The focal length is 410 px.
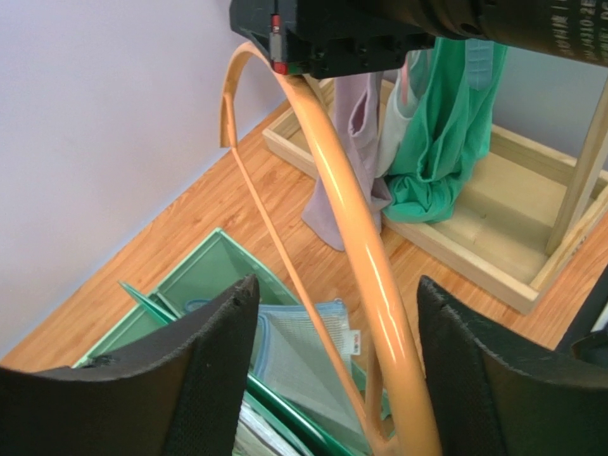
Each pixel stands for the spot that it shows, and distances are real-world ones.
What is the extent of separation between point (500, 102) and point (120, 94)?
24.50 inches

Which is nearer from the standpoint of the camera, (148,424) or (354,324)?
(148,424)

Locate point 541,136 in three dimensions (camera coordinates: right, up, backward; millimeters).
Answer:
(382, 147, -628)

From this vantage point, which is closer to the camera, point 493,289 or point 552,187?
point 493,289

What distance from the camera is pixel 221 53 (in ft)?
2.603

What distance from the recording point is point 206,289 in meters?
0.433

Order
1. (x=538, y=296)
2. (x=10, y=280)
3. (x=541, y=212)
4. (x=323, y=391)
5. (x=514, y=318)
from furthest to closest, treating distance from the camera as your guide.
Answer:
(x=10, y=280), (x=541, y=212), (x=514, y=318), (x=538, y=296), (x=323, y=391)

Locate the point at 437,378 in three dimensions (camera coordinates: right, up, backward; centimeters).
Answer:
(3.8, -4.3, -11.4)

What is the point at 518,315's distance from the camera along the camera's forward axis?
53.7cm

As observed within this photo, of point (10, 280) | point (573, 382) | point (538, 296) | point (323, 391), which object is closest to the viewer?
point (573, 382)

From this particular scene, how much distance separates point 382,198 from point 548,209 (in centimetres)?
26.6

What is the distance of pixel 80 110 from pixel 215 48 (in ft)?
0.853

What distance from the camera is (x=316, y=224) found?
0.702 meters

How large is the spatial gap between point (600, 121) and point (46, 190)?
0.768 meters

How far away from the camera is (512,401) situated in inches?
2.60

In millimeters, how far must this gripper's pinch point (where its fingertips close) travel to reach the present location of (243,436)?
232

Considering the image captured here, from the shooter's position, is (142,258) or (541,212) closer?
(541,212)

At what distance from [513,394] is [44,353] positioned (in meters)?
0.856

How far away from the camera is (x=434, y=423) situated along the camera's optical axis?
0.354 ft

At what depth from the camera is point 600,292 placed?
1.709ft

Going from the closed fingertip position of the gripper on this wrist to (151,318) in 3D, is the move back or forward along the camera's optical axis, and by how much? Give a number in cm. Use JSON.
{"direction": "forward", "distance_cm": 25.2}

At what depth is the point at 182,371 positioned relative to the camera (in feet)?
0.265

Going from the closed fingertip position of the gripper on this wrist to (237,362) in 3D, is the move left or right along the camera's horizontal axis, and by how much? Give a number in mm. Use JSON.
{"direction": "left", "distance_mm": 32}

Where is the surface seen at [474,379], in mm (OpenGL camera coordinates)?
(36, -32, -84)

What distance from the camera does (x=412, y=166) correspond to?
50.5cm

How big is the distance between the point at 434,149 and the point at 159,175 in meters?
0.567

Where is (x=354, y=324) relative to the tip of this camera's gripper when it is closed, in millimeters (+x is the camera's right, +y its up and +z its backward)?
(63, -122, -453)
